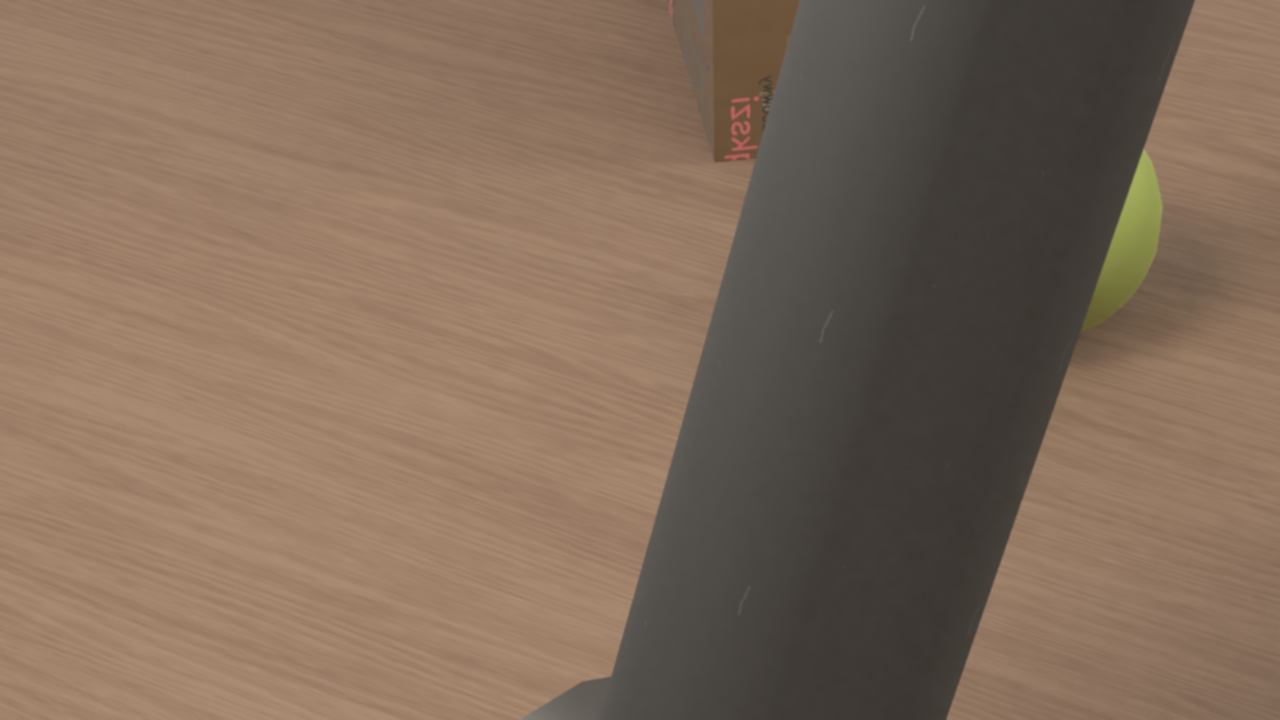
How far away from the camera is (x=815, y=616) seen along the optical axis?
1.438ft

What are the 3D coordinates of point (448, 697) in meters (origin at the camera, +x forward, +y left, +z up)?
(0.752, 0.053, -0.094)

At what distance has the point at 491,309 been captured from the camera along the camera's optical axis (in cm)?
89.1

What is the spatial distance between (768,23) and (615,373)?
0.468ft

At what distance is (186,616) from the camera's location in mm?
780

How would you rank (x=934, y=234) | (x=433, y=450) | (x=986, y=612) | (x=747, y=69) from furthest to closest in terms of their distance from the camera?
(x=747, y=69)
(x=433, y=450)
(x=986, y=612)
(x=934, y=234)

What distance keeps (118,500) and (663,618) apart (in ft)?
1.310

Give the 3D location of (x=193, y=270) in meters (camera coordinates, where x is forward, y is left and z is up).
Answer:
(0.912, 0.151, 0.030)

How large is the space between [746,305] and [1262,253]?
510 mm

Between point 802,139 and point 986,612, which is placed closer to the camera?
point 802,139

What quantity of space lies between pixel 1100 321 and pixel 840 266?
44.9 cm

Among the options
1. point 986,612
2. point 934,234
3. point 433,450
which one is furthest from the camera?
point 433,450

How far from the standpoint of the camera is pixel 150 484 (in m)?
0.826

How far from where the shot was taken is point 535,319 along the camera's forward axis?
2.907 feet

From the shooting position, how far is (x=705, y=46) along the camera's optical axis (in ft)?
3.093

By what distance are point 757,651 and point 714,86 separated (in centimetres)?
51.0

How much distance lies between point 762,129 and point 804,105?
0.533m

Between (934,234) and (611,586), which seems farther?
(611,586)

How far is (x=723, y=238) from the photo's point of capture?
3.014ft

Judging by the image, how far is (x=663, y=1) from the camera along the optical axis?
104.2 cm

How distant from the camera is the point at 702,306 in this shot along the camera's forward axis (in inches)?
35.00

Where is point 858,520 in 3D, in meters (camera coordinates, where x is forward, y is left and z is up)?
(0.431, -0.035, -0.026)
